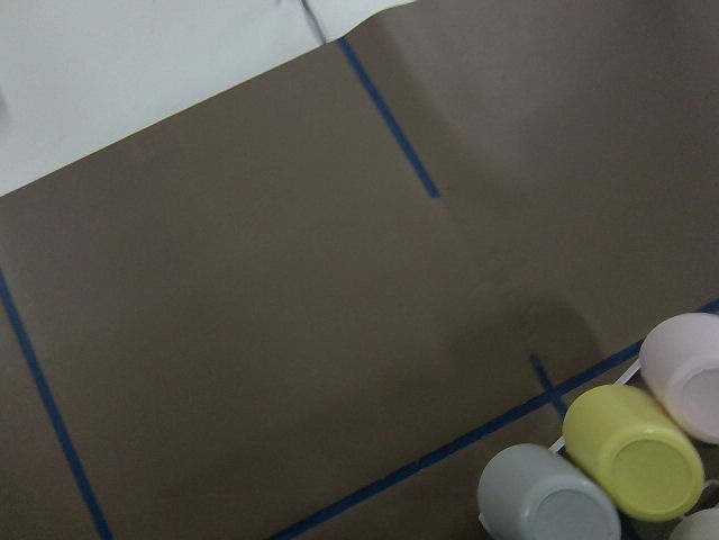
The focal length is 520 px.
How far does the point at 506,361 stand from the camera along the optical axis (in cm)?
46.3

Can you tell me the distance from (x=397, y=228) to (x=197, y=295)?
193 mm

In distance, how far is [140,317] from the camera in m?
0.48

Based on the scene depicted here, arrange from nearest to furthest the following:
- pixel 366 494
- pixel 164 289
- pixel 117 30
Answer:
pixel 366 494 < pixel 164 289 < pixel 117 30

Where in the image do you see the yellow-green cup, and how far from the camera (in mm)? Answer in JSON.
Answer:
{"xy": [631, 451], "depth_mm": 302}

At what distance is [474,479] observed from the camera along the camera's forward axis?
0.45 meters

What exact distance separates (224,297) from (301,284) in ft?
0.24

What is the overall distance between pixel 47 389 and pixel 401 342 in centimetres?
32.1

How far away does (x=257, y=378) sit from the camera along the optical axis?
0.47 m

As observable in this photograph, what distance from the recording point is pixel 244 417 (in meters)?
0.46

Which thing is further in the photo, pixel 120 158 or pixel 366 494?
pixel 120 158

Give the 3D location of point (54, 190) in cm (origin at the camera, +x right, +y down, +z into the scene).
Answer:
(-29.1, -7.8, 49.6)

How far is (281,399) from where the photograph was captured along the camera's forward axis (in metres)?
0.46

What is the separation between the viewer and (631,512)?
0.993 feet

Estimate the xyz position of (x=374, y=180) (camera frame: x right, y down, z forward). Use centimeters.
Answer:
(1.4, -8.7, 49.1)

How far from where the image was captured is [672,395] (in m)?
0.32

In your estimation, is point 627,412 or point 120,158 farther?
point 120,158

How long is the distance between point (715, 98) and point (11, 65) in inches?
28.79
